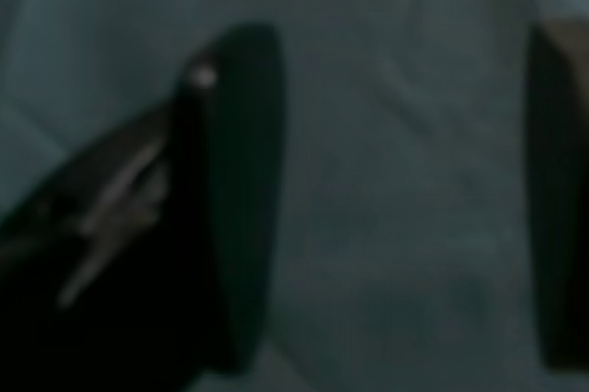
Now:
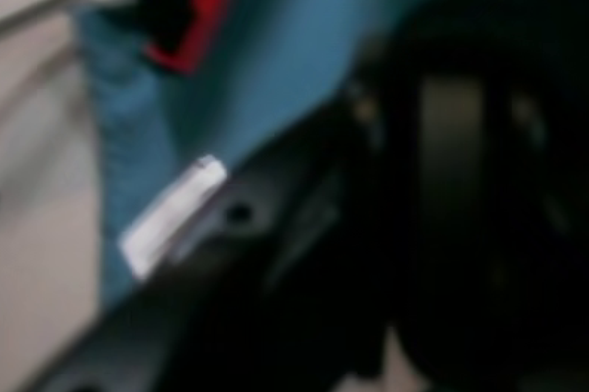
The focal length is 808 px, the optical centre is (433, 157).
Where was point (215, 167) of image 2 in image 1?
out of view
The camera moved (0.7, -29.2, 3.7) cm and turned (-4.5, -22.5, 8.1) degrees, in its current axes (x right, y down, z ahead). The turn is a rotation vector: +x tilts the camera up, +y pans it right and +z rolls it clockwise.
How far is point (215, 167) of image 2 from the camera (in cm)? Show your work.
Match in image 1: out of view, so can't triangulate
Depth by eye ≈ 41.6 cm
